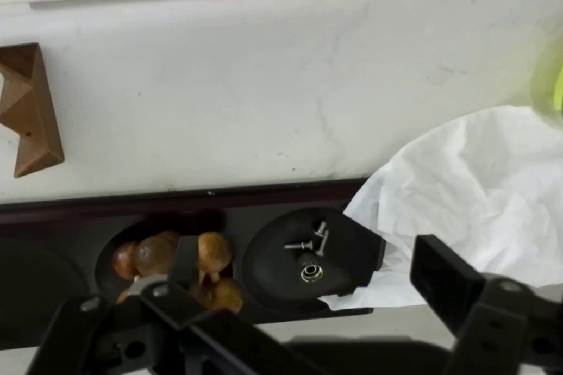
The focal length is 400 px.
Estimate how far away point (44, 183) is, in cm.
23.3
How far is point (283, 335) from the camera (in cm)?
31.4
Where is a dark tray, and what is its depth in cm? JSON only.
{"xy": [12, 293], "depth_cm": 25.6}
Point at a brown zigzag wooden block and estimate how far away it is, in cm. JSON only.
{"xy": [24, 111], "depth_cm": 19.1}
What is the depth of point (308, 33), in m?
0.206
